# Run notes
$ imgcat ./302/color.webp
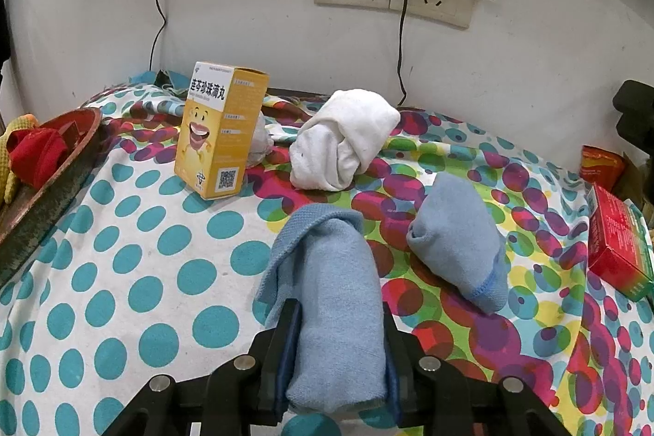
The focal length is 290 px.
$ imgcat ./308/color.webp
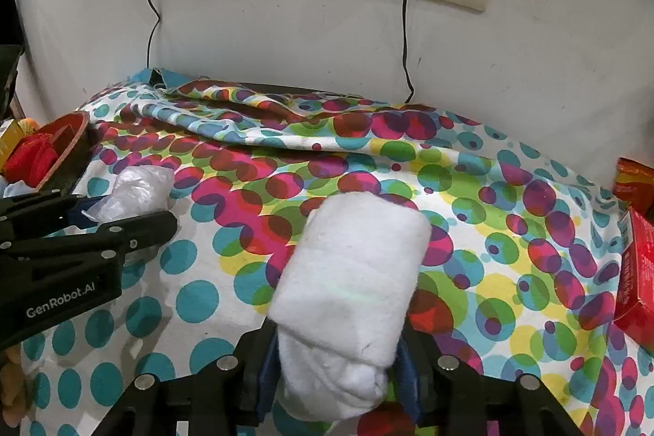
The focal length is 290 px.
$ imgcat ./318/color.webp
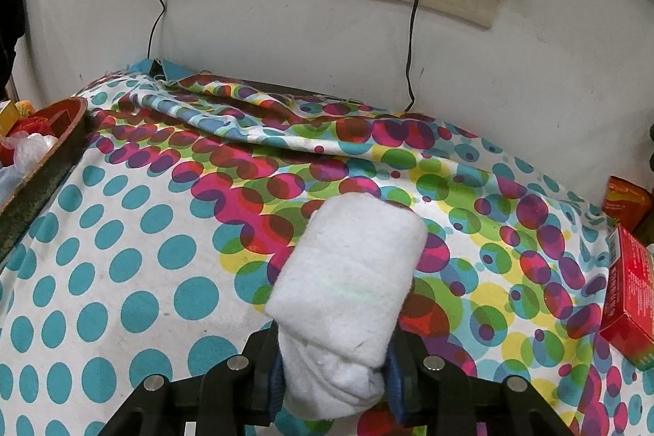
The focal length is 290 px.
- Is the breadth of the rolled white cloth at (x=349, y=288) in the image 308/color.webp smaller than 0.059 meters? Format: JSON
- {"value": true}
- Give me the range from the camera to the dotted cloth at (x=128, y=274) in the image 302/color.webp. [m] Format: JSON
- {"value_m": 0.143}
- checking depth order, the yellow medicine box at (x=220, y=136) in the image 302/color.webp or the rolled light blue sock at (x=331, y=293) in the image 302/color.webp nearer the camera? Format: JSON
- {"value": "rolled light blue sock"}
